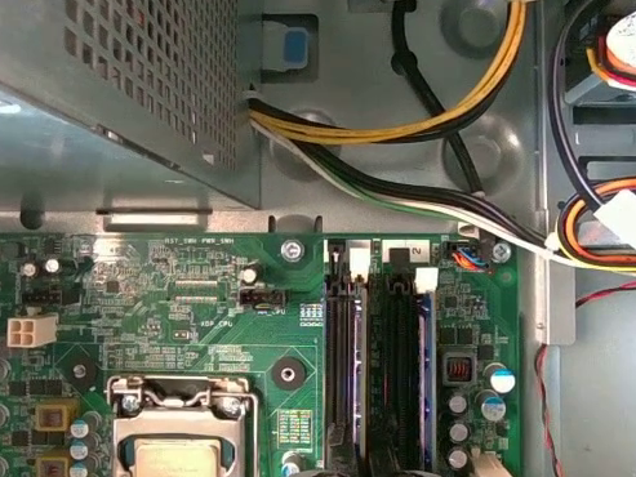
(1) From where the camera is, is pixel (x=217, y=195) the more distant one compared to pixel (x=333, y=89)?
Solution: nope
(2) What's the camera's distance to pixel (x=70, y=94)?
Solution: 6.1 cm from the camera.
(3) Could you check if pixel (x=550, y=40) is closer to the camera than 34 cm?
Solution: yep
